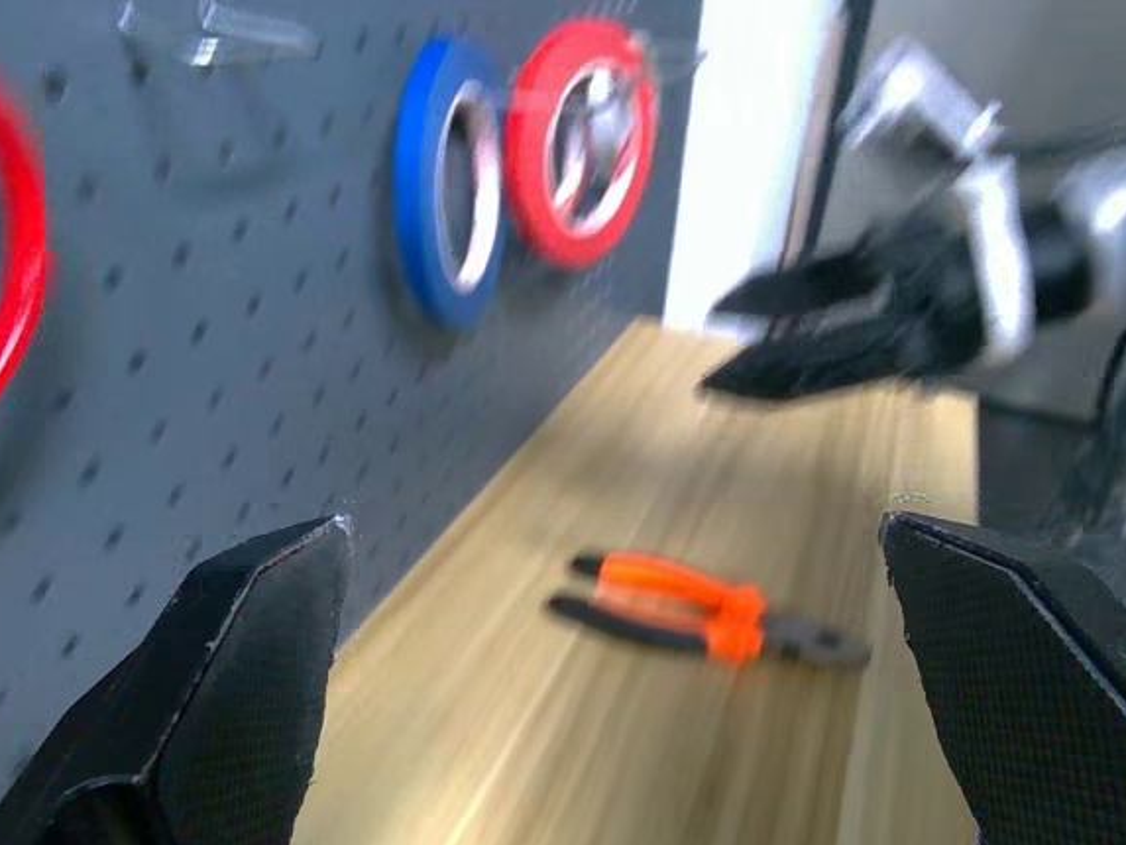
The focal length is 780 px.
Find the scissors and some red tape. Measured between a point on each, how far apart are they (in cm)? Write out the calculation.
Scissors: pixel (651, 600), depth ~ 40.3 cm
Red tape: pixel (580, 48), depth ~ 35.8 cm
Difference in the image plane ~ 26.7 cm
Depth difference = 40.3 - 35.8 = 4.5 cm
Straight-line distance = sqrt(difference in the image plane**2 + depth difference**2) = sqrt(26.7**2 + 4.5**2) = 27.1 cm
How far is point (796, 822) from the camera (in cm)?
30.7
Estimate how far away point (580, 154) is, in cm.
42.4
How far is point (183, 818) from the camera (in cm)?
6.1
